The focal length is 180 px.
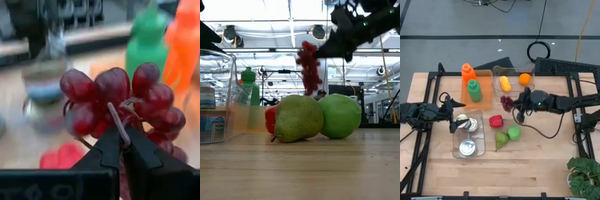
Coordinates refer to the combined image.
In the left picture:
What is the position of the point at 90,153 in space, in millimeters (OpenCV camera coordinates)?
(-3, 20, 68)

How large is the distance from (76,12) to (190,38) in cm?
194.4

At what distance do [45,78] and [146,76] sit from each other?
24.6cm

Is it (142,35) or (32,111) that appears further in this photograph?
(32,111)

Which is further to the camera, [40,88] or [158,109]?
[40,88]

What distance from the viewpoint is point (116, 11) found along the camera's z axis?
3.118m

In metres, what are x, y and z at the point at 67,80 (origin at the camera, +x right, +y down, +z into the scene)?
(-0.021, -0.013, 0.121)

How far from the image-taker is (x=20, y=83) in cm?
47.7

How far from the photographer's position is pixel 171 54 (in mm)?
355

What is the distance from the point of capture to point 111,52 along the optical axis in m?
0.567

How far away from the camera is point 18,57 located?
0.536 m

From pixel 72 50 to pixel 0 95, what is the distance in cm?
24.4

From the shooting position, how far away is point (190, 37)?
0.327 m

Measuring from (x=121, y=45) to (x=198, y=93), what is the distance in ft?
0.948

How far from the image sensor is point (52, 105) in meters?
0.335

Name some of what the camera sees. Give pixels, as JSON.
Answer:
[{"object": "grapes", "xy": [118, 105]}]

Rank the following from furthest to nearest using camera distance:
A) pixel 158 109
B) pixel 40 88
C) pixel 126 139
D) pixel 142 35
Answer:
1. pixel 40 88
2. pixel 142 35
3. pixel 158 109
4. pixel 126 139

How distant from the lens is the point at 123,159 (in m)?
0.090
